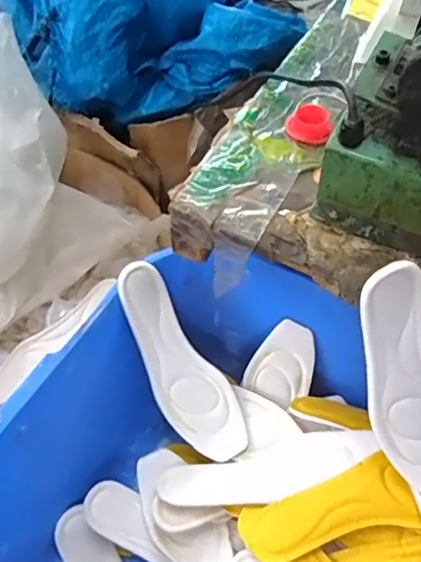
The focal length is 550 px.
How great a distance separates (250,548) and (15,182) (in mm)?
543

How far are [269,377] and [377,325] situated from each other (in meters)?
0.226

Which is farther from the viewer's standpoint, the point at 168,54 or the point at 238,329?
the point at 168,54

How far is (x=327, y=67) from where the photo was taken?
0.658 metres

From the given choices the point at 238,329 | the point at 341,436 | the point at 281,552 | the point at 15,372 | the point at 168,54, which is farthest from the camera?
the point at 168,54

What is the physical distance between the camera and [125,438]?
668 millimetres

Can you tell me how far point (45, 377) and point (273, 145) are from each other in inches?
13.16

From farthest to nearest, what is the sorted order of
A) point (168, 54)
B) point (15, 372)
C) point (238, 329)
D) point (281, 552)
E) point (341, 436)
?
point (168, 54), point (15, 372), point (238, 329), point (341, 436), point (281, 552)

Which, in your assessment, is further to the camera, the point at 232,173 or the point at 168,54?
the point at 168,54

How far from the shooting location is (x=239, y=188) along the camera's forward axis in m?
0.546

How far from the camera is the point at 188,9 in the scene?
2.964ft

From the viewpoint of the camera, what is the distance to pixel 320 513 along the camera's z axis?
51.7cm

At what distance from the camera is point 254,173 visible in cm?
55.8

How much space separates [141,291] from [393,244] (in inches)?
11.22

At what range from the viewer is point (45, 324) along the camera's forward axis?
2.727ft

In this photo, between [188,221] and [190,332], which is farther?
[190,332]

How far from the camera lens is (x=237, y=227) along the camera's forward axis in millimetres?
518

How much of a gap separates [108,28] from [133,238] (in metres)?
0.307

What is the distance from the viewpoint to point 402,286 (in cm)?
43.2

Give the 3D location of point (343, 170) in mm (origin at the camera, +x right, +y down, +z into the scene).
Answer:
(118, -97, 482)

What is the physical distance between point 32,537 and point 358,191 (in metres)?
0.482

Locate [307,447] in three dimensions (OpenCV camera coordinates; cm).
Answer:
(10.6, 18.2, 59.1)

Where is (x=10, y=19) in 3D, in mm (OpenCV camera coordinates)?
(-291, -382, 839)
